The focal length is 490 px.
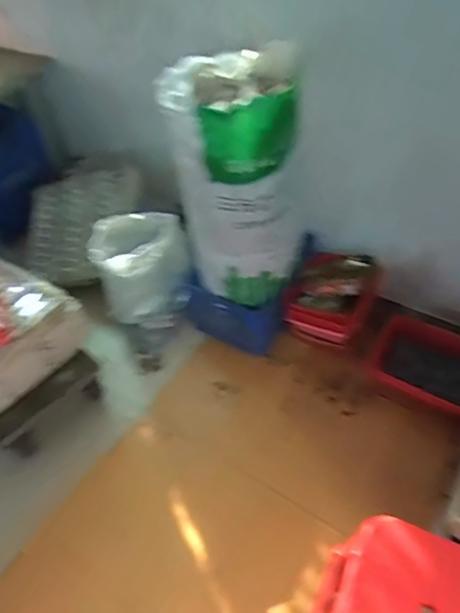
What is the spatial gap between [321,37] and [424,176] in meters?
0.470

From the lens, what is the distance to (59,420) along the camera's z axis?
172.1cm

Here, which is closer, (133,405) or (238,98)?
(238,98)

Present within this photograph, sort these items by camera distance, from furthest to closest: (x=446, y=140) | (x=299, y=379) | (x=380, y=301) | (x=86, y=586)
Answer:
(x=380, y=301), (x=299, y=379), (x=86, y=586), (x=446, y=140)

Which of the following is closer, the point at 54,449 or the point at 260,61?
the point at 260,61

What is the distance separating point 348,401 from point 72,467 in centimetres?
99.7

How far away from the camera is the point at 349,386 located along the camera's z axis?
174.1cm

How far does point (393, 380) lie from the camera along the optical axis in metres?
1.660

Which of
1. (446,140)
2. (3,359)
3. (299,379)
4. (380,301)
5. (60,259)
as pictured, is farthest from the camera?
(60,259)

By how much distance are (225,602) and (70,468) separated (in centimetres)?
70.5

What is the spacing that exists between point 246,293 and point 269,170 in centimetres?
52.1

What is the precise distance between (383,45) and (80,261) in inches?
63.17

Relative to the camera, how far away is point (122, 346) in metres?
1.922

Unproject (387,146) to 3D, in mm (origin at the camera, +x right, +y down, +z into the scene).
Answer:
(406, -413, 1264)

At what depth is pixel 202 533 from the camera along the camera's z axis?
1.470 metres

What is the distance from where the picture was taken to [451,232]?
1.542 m

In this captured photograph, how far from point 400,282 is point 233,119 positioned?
3.341 feet

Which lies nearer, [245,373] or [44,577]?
[44,577]

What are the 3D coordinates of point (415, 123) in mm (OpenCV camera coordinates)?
(419, -413, 1108)

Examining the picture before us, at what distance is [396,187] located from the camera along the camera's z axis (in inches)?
56.39

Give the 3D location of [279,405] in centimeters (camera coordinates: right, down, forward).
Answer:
(17.7, 35.5, 176.6)

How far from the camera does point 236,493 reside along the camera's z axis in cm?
155.2

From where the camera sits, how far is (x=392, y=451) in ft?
5.317
